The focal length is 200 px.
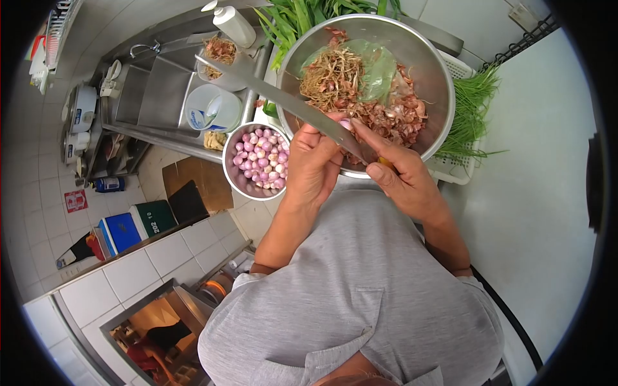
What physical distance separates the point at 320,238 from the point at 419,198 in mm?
182

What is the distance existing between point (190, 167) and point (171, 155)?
1.110ft

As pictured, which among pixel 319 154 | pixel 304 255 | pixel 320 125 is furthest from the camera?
pixel 304 255

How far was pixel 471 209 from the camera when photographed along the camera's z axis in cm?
36.7

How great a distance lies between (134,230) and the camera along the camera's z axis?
4.156 ft

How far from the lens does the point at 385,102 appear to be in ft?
1.11

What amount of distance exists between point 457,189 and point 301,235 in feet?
1.58

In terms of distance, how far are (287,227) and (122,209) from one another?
193.0cm

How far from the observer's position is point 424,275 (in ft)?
0.68

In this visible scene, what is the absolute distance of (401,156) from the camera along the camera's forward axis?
0.21 m

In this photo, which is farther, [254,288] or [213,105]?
[213,105]

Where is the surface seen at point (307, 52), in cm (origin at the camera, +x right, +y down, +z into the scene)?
(1.7, -30.8, 39.2)

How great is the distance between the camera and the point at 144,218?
1.40 m

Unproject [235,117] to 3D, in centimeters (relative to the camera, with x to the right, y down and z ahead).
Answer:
(-21.9, -22.1, 61.2)

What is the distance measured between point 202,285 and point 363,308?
107.0cm

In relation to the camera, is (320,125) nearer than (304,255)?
Yes

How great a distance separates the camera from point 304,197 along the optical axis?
0.27 metres

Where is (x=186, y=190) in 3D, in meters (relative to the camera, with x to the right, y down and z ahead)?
(-1.105, 0.065, 1.693)

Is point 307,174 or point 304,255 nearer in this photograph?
point 307,174

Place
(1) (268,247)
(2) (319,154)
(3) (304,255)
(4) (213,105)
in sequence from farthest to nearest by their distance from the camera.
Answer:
1. (4) (213,105)
2. (1) (268,247)
3. (3) (304,255)
4. (2) (319,154)

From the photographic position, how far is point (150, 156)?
1.64m

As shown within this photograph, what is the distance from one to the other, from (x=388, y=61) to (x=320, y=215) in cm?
34.2

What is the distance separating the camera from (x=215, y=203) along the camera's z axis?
1651mm
